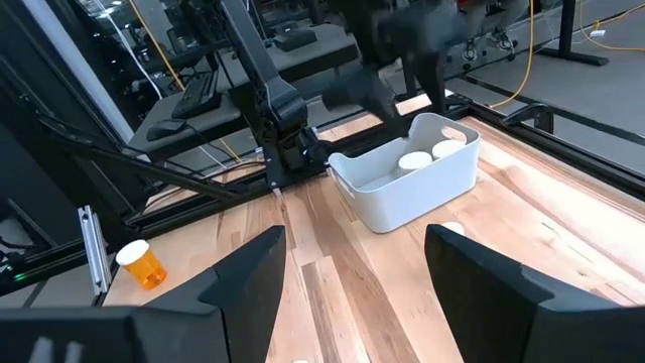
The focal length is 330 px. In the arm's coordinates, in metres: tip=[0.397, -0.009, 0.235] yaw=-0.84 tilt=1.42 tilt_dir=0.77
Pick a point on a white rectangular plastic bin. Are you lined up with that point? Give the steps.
White rectangular plastic bin: pixel (390, 198)
Going straight down, the gripper lands: below the picture
Offset right in the picture ≈ 0.021 m
Offset up in the picture ≈ 0.265 m
Picture right, in the arm's axes = (cos(yaw), sin(yaw)) = (cos(-0.84), sin(-0.84)) = (0.667, -0.745)
Picture up, in the arm's axes = (-sin(yaw), cos(yaw)) = (0.745, 0.667)
Move = offset right · picture right + offset up · picture up = 0.021 · (0.667, -0.745) + 0.265 · (0.745, 0.667) = (0.211, 0.161) m
New position = tip + move = (0.397, -0.009) + (0.211, 0.161) = (0.608, 0.152) m
Length of the move = √(0.211² + 0.161²) = 0.265 m
Lined up (within 0.02 m)? 0.265 ≥ 0.02, so no
